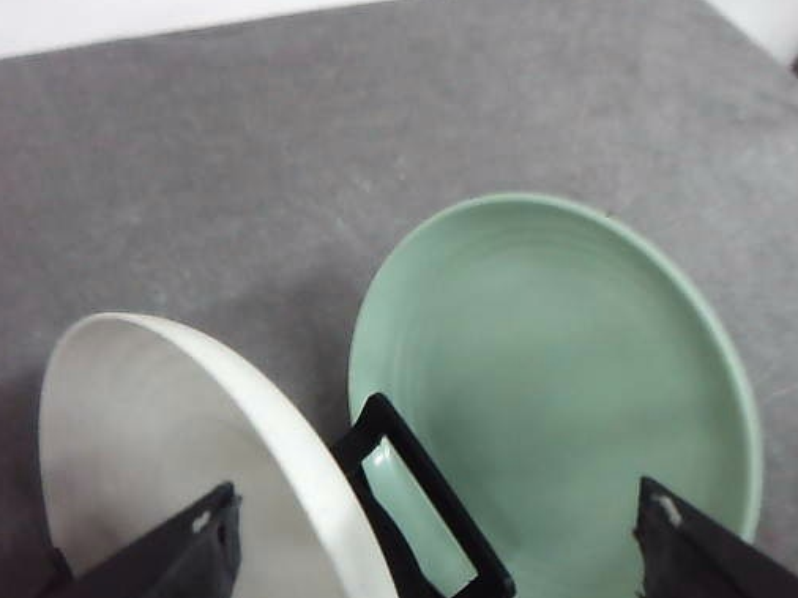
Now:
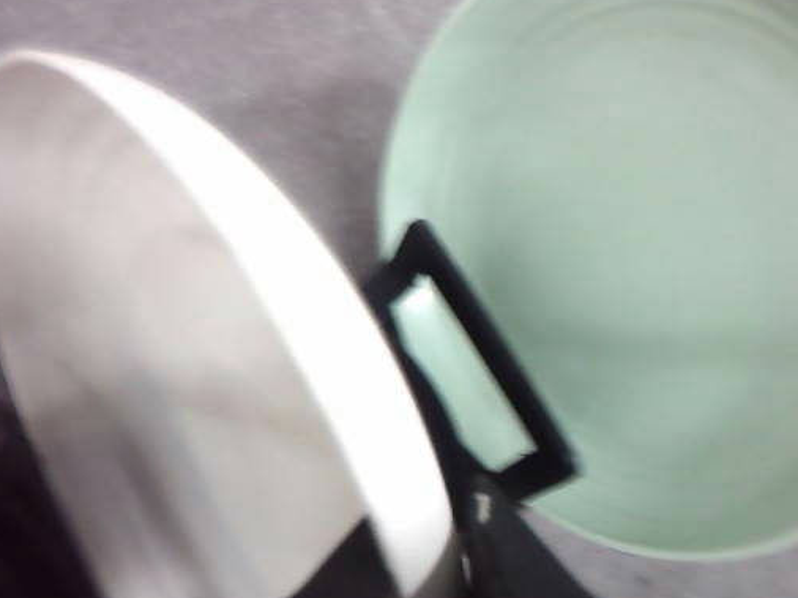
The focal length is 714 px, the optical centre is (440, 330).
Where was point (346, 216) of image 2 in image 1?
[317, 388]
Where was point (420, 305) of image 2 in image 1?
[379, 457]
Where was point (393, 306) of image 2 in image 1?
[361, 462]
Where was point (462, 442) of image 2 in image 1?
[422, 576]
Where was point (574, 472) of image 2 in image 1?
[513, 596]
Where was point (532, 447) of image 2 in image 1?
[475, 573]
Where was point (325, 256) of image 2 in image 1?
[323, 437]
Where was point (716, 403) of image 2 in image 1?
[612, 528]
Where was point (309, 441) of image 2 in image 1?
[303, 564]
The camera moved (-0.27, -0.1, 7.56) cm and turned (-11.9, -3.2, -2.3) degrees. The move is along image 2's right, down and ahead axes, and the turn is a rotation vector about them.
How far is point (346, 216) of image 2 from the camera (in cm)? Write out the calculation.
In image 1: (317, 388)
Lens distortion: small
With the camera's turn undone = (317, 388) rotated by (11.9, 3.2, 2.3) degrees = (358, 235)
Disparity in y = 235 - 216 = 19 px
Pixels from centre = 235 - 330 = -95 px
Depth = (focal length * move down - pixels from centre * move ahead) / disparity = (714 * (-0.1) - (-95) * 7.56) / 19 = (-71.4 - (-718.2)) / 19 = 646.8 / 19 = 34.0 cm
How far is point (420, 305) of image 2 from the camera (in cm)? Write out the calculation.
In image 1: (379, 457)
Lens distortion: small
With the camera's turn undone = (379, 457) rotated by (11.9, 3.2, 2.3) degrees = (418, 306)
Disparity in x = 418 - 420 = -2 px, too small to triangulate
Depth by eye ≈ 28.6 cm
